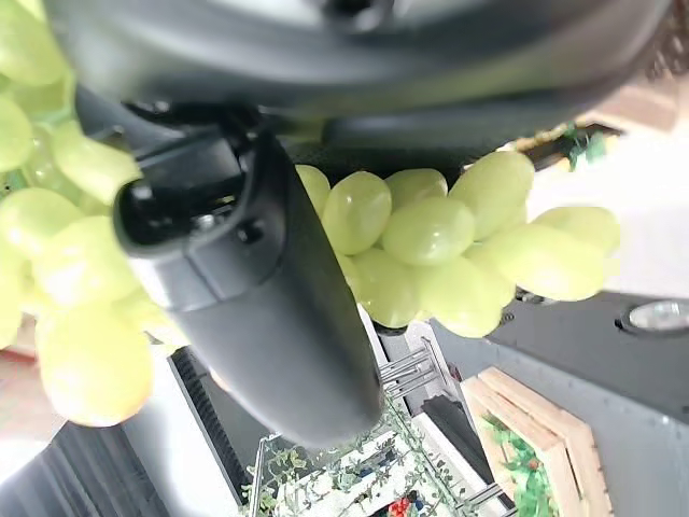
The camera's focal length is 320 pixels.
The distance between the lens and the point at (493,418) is 93 cm.
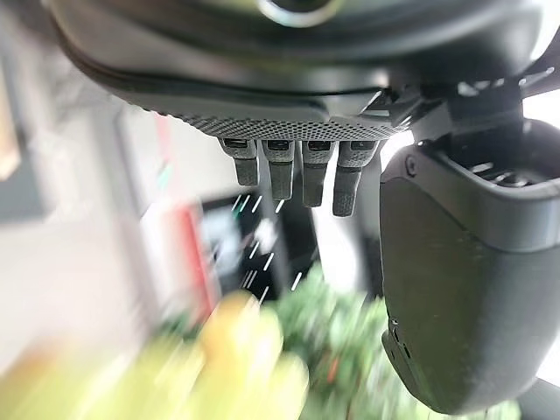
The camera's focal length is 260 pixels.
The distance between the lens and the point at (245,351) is 11 cm.
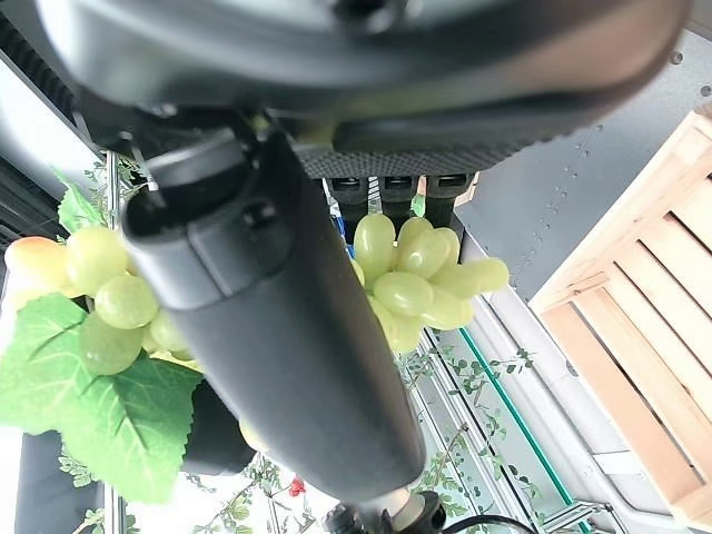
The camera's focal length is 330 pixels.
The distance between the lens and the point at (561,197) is 57 cm.
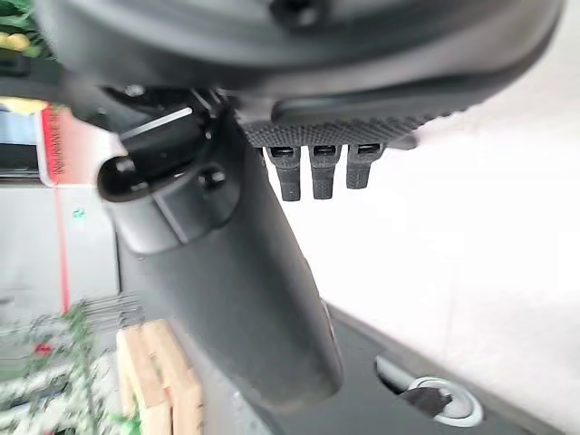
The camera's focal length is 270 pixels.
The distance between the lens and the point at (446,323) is 56 cm.
